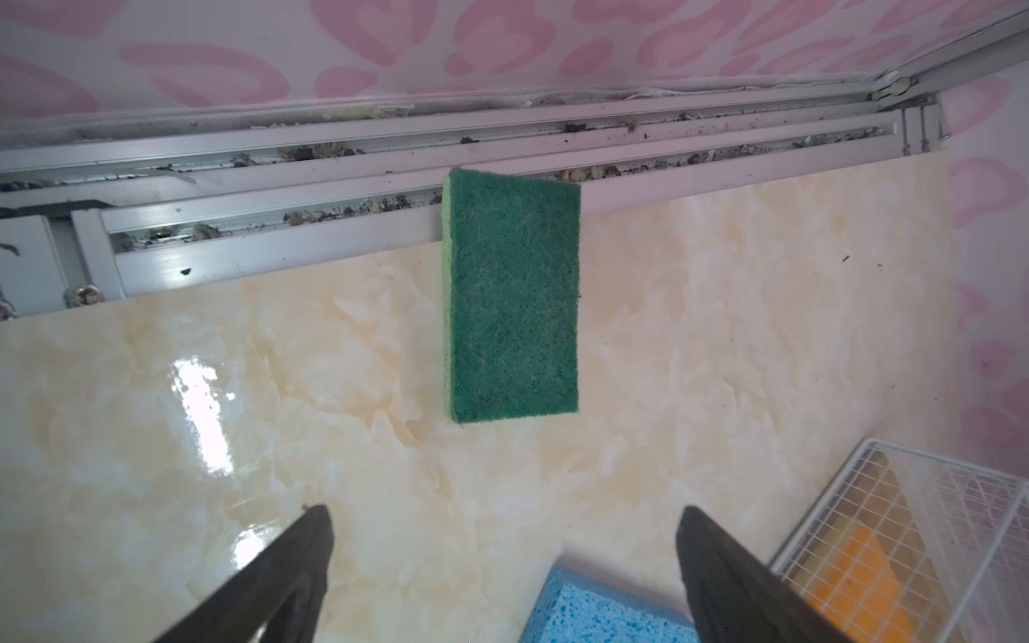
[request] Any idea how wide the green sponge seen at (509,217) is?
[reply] 7.2 cm
